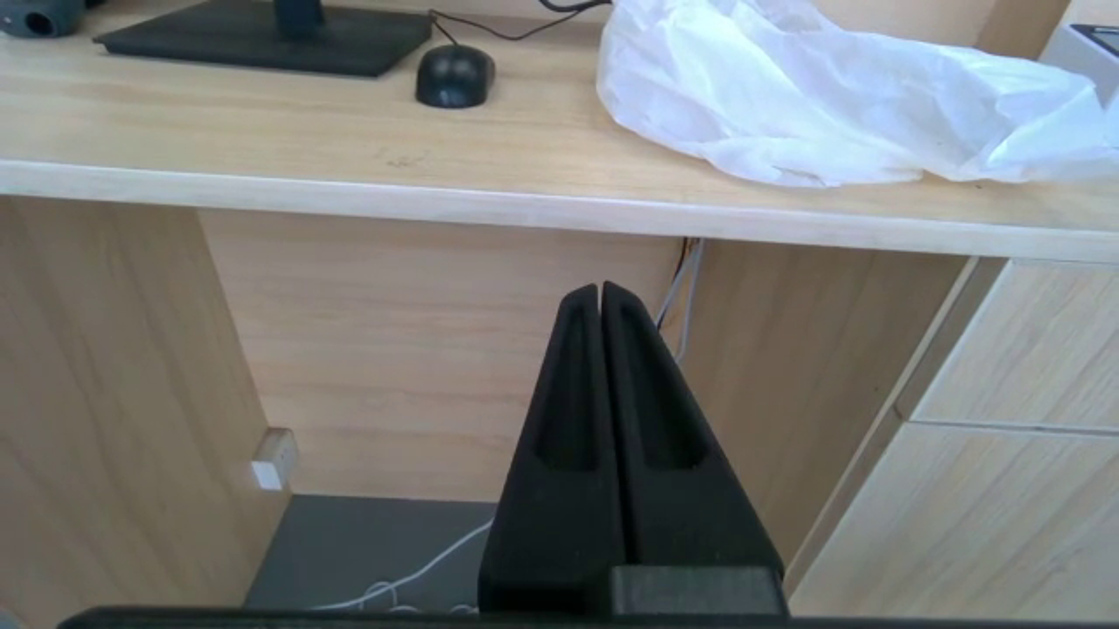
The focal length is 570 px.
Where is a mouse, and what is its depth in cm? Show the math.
Position in the image: (457, 67)
Endpoints: (418, 76), (493, 76)
Apparent span = 493 - 418 = 75 px
Actual span ~ 5.2 cm
Distance from the camera = focal length * actual span / apparent span = 570 * 5.2 / 75 = 39.5 cm
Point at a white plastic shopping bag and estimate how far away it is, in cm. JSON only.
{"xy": [810, 103], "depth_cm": 29.8}
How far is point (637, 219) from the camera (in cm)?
29.8
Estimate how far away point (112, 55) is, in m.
0.442
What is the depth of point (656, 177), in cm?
32.0
